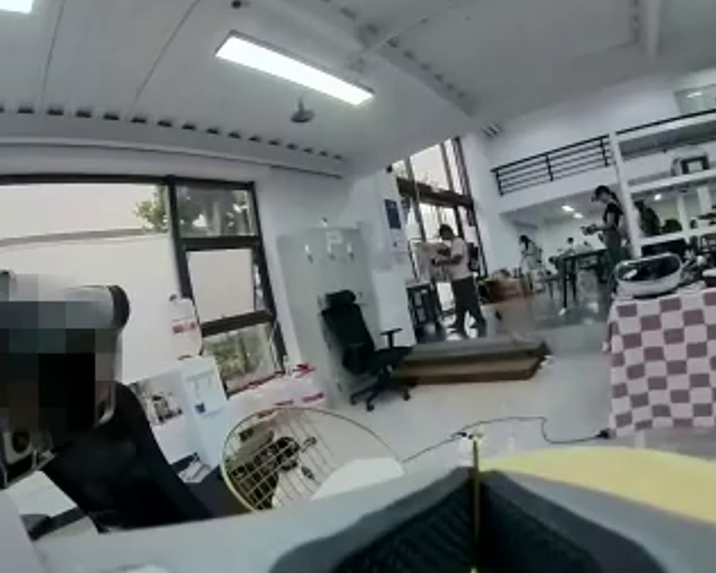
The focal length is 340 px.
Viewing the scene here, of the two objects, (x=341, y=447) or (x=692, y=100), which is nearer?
(x=341, y=447)

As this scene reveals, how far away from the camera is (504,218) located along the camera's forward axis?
6831 millimetres

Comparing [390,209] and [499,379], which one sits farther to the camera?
[390,209]

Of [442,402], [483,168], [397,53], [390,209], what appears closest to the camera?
[397,53]

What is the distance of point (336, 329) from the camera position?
3622 mm

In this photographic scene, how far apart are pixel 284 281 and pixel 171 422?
1814 mm

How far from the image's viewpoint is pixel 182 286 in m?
3.482

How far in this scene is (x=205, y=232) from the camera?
3755mm

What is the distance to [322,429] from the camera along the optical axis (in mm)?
3127

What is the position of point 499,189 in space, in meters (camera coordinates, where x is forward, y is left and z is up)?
(6.971, -3.016, 2.213)

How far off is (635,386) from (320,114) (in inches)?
142.37

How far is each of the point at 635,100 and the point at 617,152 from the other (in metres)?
6.103

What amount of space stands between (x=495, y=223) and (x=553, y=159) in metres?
1.940

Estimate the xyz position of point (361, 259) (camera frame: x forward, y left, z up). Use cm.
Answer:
(417.7, -3.4, 32.5)

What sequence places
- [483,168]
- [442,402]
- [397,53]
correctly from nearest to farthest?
[397,53] < [442,402] < [483,168]

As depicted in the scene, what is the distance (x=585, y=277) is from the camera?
4562 millimetres

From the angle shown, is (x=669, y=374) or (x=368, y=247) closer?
(x=669, y=374)

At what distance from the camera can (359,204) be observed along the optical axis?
5.029m

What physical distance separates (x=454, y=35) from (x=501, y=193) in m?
5.262

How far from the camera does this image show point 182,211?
3.591 meters

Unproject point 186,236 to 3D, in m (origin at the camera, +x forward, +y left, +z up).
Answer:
(3.607, 1.778, 0.508)

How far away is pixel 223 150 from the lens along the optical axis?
354.4 centimetres

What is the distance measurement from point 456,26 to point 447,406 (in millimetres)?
3091
